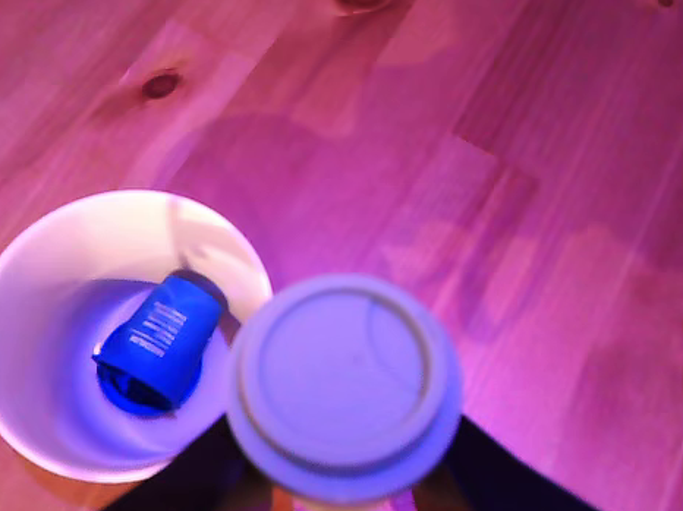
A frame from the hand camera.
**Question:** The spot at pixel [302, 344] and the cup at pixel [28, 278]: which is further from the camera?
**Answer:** the cup at pixel [28, 278]

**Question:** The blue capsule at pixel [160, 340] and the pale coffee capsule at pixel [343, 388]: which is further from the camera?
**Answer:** the blue capsule

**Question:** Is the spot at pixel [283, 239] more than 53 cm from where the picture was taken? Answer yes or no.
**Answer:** no

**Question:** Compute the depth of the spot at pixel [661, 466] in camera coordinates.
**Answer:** approx. 26.2 cm

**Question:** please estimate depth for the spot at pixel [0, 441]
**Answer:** approx. 23.4 cm

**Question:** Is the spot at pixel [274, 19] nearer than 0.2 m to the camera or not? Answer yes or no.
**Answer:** no

